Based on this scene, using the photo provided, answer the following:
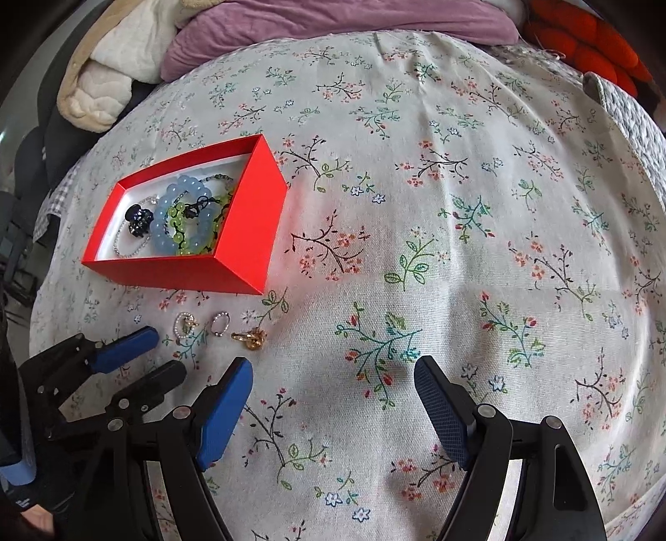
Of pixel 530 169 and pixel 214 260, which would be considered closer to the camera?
pixel 214 260

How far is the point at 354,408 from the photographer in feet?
0.406

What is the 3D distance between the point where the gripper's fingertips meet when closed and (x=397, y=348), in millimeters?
33

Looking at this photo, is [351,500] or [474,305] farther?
[474,305]

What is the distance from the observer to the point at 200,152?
0.151 m

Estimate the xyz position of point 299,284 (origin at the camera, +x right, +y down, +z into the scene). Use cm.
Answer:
(-2.1, -0.5, 15.8)

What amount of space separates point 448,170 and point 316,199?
0.104 metres

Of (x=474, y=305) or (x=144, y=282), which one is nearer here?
(x=474, y=305)

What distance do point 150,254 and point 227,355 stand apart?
9.6 cm

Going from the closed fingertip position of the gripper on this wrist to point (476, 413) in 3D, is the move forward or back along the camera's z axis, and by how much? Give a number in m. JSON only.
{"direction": "back", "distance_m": 0.059}

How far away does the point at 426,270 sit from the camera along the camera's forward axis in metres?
0.144

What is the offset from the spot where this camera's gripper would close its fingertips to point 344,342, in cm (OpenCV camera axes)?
(0.5, -1.0, 0.8)

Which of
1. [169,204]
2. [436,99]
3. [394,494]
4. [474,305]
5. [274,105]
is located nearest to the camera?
[394,494]

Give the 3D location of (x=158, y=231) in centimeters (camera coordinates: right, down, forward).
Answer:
(-12.7, -4.5, 15.1)

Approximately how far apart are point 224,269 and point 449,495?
17.1cm

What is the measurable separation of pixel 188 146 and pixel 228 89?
3.85 inches

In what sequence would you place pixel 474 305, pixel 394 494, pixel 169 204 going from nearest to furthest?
1. pixel 394 494
2. pixel 474 305
3. pixel 169 204

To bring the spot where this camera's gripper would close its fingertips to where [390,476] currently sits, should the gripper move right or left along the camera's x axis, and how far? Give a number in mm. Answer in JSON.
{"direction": "right", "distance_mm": 29}

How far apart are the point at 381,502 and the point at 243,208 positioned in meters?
0.179

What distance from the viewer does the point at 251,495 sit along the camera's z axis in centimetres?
11.1

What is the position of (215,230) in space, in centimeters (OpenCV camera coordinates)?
(-7.0, -3.7, 13.6)

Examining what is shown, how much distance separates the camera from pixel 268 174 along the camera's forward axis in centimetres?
15.5

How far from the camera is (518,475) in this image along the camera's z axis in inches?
3.37

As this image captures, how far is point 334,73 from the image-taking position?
216 millimetres

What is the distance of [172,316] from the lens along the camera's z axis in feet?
0.549

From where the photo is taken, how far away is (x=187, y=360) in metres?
0.152

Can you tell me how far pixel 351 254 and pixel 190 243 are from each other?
3.95 inches
